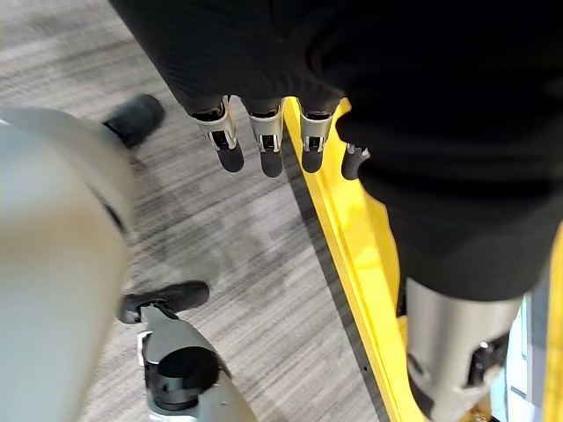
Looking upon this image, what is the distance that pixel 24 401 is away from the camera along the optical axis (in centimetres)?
11.1

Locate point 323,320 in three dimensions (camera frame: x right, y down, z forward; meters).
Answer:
(0.107, 0.280, 0.828)

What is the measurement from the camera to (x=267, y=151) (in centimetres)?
17.8

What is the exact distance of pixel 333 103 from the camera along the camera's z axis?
0.115m

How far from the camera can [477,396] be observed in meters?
0.075

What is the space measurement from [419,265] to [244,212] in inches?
24.22

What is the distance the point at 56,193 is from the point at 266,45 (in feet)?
0.532

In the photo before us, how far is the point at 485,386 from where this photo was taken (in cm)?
7.3

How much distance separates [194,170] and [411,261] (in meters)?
0.592

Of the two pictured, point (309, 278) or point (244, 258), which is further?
point (309, 278)

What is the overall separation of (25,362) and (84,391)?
0.057 meters

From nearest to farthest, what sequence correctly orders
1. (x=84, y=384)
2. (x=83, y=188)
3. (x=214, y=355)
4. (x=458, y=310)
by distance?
(x=458, y=310) < (x=84, y=384) < (x=83, y=188) < (x=214, y=355)

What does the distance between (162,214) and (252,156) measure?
23.9 centimetres

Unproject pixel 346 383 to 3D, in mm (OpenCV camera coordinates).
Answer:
(193, 516, 910)

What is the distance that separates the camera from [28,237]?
129mm

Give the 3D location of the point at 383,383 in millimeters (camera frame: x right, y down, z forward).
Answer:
(240, 390, 688)

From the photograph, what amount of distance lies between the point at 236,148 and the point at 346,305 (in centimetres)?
79.0

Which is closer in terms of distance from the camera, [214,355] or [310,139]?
[310,139]

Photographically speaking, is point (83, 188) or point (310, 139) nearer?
point (310, 139)

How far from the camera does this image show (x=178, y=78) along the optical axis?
0.082 metres

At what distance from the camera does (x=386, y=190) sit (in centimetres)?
6.2

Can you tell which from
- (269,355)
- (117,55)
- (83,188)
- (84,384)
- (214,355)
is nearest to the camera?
(84,384)

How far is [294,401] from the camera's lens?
2.671ft
